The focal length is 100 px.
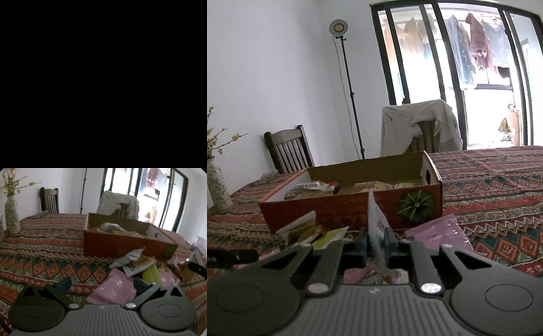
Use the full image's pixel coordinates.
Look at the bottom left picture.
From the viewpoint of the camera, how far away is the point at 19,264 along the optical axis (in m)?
0.182

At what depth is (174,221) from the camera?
211.1 cm

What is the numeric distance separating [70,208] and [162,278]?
195.1 cm

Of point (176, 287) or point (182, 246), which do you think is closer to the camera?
point (176, 287)

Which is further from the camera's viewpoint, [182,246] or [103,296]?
[182,246]

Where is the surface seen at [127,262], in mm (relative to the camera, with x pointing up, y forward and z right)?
(-18, 210, 55)

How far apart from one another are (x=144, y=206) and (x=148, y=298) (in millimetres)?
4042

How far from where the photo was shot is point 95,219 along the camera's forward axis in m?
0.420

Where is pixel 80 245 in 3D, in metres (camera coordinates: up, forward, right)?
(0.028, 0.300, -0.070)

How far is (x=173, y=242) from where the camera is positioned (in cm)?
29.9

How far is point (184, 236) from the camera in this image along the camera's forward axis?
6.961 feet

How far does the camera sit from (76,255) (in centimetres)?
25.5

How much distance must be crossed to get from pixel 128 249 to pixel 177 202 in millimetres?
3020

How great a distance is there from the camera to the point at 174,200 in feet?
6.170

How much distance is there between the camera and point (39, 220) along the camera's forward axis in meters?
0.470

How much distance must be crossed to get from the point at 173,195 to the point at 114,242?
3061 millimetres

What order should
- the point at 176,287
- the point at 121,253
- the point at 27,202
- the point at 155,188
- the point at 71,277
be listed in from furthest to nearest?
the point at 155,188
the point at 27,202
the point at 121,253
the point at 71,277
the point at 176,287
